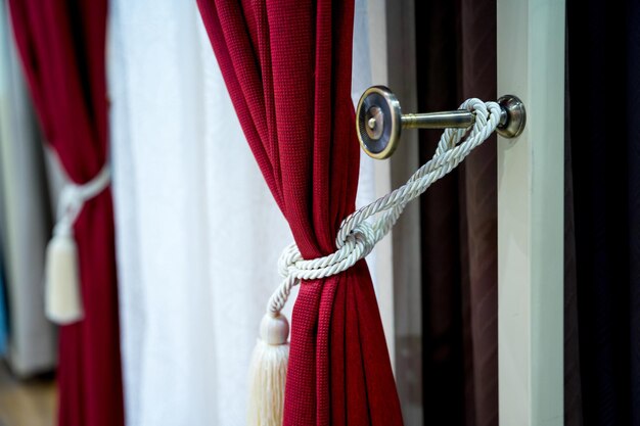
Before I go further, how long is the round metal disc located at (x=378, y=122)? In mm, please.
62 millimeters

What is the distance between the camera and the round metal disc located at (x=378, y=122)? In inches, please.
25.3 inches

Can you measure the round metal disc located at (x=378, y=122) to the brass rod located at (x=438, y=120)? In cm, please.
5.9 centimeters

